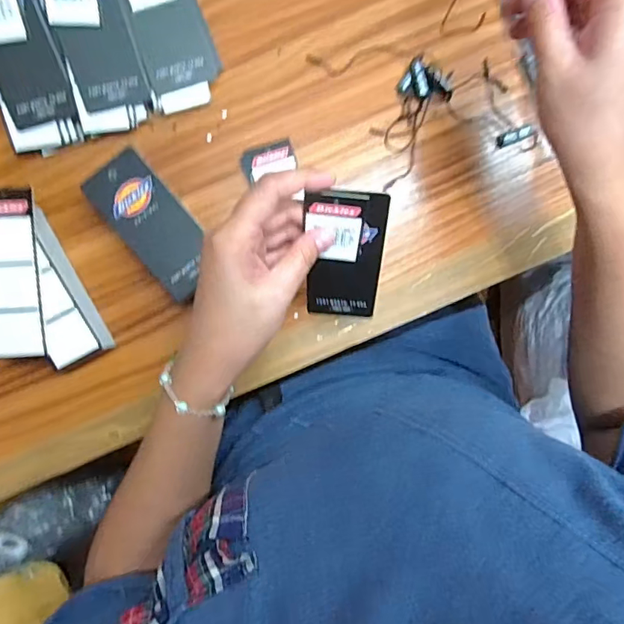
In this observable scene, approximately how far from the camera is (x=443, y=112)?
0.400 meters

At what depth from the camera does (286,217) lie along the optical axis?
11.50 inches

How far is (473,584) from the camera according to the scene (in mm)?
197

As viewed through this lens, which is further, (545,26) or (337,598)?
(545,26)

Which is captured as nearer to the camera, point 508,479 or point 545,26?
point 508,479

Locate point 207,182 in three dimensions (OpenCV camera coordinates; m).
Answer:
(-0.082, -0.101, 0.389)

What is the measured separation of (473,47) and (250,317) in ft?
0.977

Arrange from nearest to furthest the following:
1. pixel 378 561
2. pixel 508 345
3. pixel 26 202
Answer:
pixel 378 561, pixel 26 202, pixel 508 345

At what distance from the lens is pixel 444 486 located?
0.790ft

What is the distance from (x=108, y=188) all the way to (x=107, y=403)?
0.168 meters

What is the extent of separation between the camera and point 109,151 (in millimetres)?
386

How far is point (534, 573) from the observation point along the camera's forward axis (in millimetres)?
192

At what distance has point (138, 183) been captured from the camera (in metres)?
0.361

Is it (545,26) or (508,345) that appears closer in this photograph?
(545,26)

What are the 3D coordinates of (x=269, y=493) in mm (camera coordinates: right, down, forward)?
(-24, 106, 273)

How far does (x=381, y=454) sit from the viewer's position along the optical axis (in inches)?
10.79

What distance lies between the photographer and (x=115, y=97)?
0.375 metres

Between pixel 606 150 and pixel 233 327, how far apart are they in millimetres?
229

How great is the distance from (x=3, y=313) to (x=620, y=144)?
0.414 m

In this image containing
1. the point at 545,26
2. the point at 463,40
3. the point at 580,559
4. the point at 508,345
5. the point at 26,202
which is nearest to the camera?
the point at 580,559

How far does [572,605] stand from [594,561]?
23 mm

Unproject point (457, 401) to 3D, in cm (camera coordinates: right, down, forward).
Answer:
(10.0, 6.2, 32.1)

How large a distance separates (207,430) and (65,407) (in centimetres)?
14.7
